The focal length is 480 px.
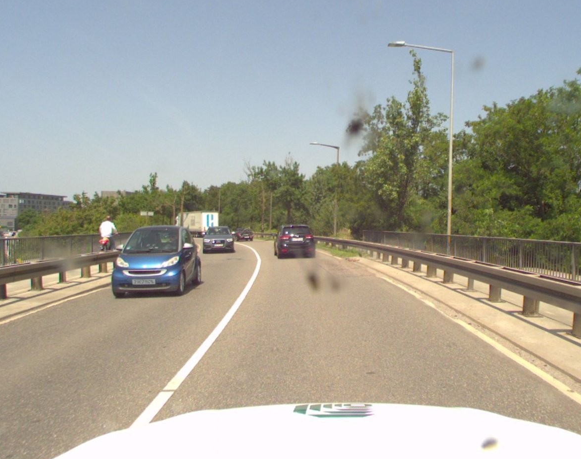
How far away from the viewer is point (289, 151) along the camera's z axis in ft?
160

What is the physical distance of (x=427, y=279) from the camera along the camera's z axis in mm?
11742

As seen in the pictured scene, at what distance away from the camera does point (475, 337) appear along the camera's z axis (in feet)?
20.0

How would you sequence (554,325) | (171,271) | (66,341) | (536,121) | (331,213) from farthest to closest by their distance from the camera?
1. (331,213)
2. (536,121)
3. (171,271)
4. (66,341)
5. (554,325)

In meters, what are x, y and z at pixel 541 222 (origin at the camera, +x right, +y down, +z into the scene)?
(9.80, -0.29, 17.99)

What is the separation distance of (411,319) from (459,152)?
87.7 ft

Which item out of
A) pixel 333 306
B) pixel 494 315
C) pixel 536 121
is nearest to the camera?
pixel 494 315

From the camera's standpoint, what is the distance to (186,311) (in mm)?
8730

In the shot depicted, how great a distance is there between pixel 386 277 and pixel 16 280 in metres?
8.57

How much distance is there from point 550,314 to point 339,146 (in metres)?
37.6

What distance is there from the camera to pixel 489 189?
19.8 metres

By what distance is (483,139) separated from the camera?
2170 centimetres

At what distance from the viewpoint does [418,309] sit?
8.19 metres

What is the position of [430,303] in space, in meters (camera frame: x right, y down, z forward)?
(2.59, 1.34, 8.69)

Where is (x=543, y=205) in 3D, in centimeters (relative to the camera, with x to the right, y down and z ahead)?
(1236, -113, 2246)

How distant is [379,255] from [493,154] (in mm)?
11574

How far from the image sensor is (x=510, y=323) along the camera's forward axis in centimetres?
649

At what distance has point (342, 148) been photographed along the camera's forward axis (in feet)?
143

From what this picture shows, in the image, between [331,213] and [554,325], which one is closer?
[554,325]

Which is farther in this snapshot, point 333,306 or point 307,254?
point 307,254

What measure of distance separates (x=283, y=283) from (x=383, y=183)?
54.3 feet

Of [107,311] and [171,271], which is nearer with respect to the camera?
[107,311]

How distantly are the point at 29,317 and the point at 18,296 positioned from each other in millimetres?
1909
